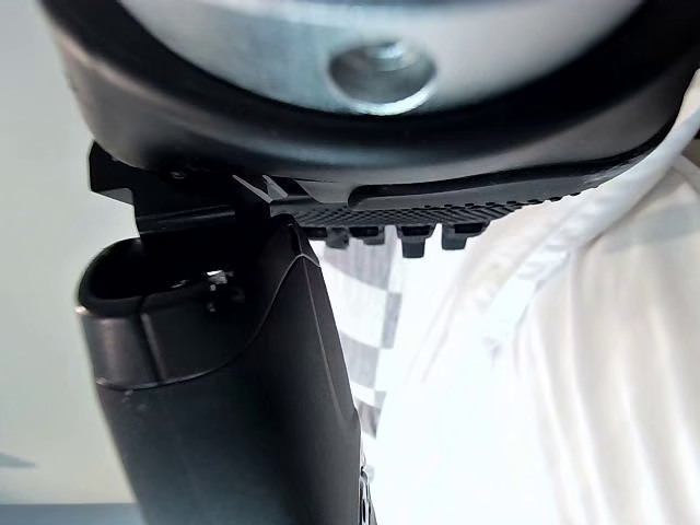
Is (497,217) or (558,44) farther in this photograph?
(497,217)

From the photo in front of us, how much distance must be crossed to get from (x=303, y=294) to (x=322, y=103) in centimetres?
3.8

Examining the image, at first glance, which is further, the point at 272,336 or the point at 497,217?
the point at 497,217

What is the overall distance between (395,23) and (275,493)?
3.16 inches

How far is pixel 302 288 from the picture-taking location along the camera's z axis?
0.072m

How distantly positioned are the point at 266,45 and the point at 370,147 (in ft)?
0.065

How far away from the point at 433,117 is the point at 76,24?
50 millimetres

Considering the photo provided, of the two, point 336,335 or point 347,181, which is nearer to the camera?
point 347,181

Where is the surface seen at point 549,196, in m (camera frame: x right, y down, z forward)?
(0.043, -0.016, 0.073)

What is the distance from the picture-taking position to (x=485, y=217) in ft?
0.310

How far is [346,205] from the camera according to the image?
0.080 m

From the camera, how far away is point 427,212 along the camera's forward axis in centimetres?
8.4

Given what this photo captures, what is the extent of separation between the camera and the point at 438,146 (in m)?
0.053

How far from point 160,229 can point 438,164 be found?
0.169ft

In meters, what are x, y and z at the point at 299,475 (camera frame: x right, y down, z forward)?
(-0.012, 0.042, 0.067)

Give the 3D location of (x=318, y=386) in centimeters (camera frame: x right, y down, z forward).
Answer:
(-0.9, 2.7, 7.5)

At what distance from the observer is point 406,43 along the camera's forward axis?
4.4 cm

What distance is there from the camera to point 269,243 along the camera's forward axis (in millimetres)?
63

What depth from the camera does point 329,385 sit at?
8.1 centimetres

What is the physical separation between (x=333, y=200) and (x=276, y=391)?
42 mm

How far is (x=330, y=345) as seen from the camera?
84 millimetres
